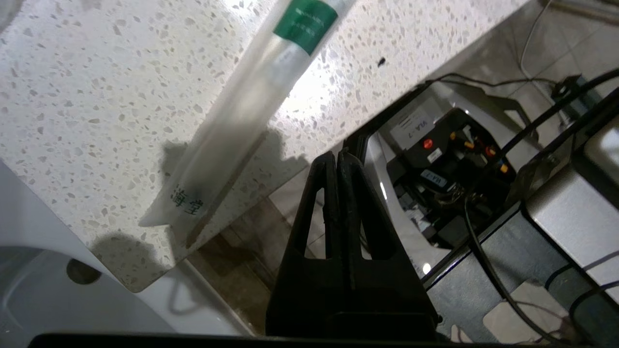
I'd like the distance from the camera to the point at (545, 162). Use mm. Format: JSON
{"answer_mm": 305}
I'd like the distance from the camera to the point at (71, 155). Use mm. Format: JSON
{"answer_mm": 183}
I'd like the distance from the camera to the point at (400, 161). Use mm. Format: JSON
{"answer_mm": 916}
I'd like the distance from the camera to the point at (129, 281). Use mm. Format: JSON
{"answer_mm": 200}
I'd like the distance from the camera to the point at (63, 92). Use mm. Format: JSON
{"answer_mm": 176}
